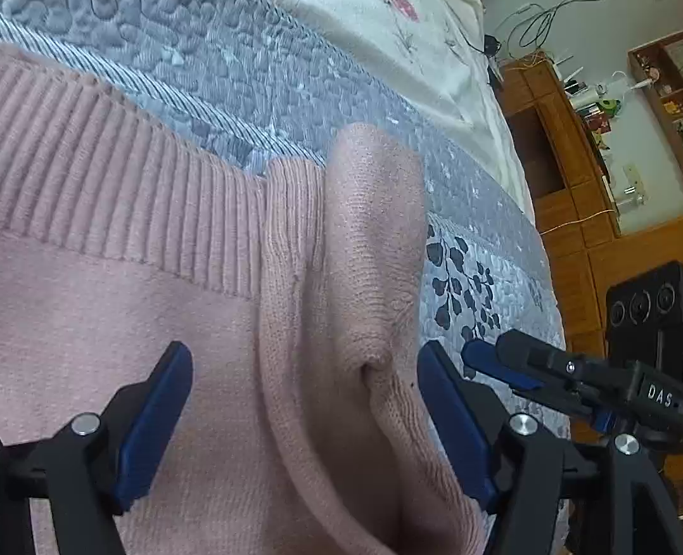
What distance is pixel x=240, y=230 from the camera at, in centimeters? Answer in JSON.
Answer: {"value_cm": 20.1}
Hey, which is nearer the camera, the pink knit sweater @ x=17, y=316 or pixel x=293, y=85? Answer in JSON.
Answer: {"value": "pink knit sweater @ x=17, y=316"}
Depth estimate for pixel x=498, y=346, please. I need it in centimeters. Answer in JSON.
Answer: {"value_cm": 17.7}
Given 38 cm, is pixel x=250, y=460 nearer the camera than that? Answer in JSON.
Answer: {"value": true}
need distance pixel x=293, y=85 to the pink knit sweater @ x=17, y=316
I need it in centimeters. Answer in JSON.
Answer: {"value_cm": 29.6}
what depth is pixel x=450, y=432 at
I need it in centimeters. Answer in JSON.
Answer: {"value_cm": 9.4}
